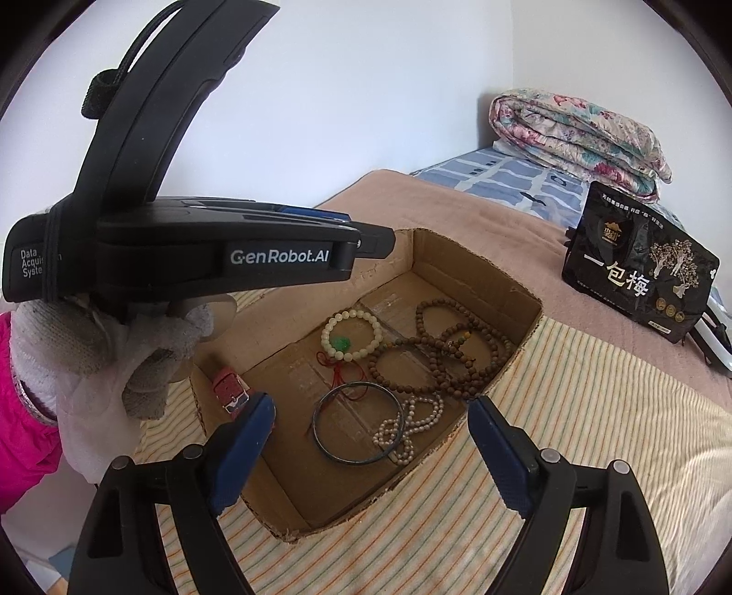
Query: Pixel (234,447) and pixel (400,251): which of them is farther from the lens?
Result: Pixel (400,251).
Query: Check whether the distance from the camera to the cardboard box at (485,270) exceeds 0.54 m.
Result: No.
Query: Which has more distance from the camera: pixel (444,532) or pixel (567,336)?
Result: Pixel (567,336).
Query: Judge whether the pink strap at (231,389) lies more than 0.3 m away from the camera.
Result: No.
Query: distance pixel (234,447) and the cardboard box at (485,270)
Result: 0.243 m.
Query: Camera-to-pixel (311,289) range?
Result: 0.255 m.
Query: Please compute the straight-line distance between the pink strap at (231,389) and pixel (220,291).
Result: 0.129 m.
